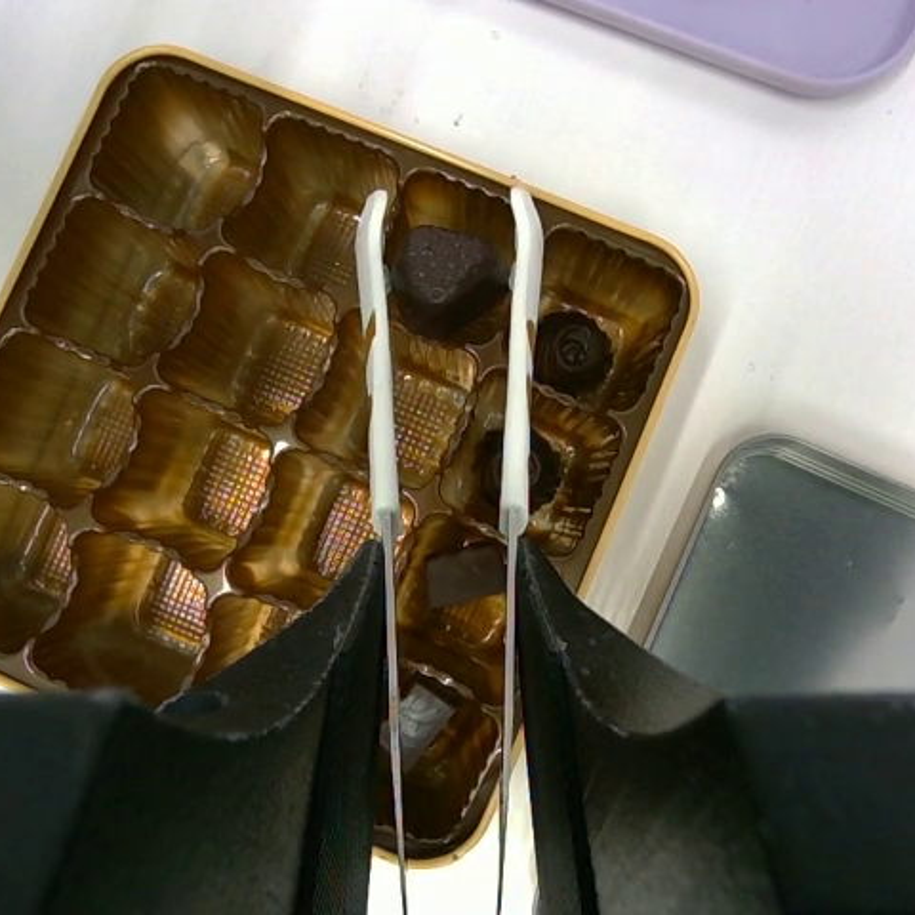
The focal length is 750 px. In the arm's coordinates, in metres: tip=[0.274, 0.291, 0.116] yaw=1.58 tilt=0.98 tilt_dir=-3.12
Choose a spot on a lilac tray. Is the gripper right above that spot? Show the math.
Lilac tray: at (801, 46)
Going straight down, the gripper lands at: (460, 557)
Offset right in the picture ≈ 0.122 m
Offset up in the picture ≈ 0.178 m
Picture right, in the arm's axes = (cos(yaw), sin(yaw)) = (cos(1.58), sin(1.58)) = (-0.009, 1.000)
Picture up, in the arm's axes = (-sin(yaw), cos(yaw)) = (-1.000, -0.009)
Move = offset right * picture right + offset up * picture up = 0.122 * (-0.009, 1.000) + 0.178 * (-1.000, -0.009) = (-0.179, 0.120) m
Target = tip + move = (0.274, 0.291) + (-0.179, 0.120) = (0.095, 0.411) m
Length of the move = sqrt((-0.179)^2 + 0.120^2) = 0.216 m
Lined up (within 0.02 m)? 0.216 >= 0.02, so no
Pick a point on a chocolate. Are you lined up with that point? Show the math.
Chocolate: at (450, 277)
Going straight down, the gripper lands at: (460, 557)
Offset right in the picture ≈ -0.001 m
Offset up in the picture ≈ 0.075 m
Picture right, in the arm's axes = (cos(yaw), sin(yaw)) = (cos(1.58), sin(1.58)) = (-0.009, 1.000)
Picture up, in the arm's axes = (-sin(yaw), cos(yaw)) = (-1.000, -0.009)
Move = offset right * picture right + offset up * picture up = -0.001 * (-0.009, 1.000) + 0.075 * (-1.000, -0.009) = (-0.075, -0.002) m
Target = tip + move = (0.274, 0.291) + (-0.075, -0.002) = (0.199, 0.289) m
Length of the move = sqrt((-0.075)^2 + (-0.002)^2) = 0.075 m
Lined up (within 0.02 m)? 0.075 >= 0.02, so no
